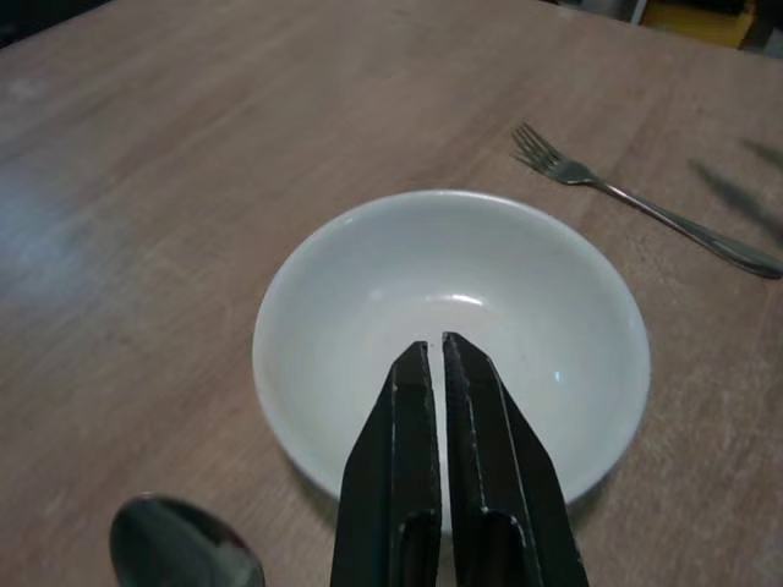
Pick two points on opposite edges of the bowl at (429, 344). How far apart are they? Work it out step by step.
True size ≈ 15.9 cm
Edge pixels: (254, 341), (647, 349)
Size in the image = √((647 − 254)² + (349 − 341)²) = 393 px
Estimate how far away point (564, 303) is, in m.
0.229
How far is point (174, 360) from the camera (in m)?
0.232
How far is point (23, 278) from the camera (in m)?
0.265
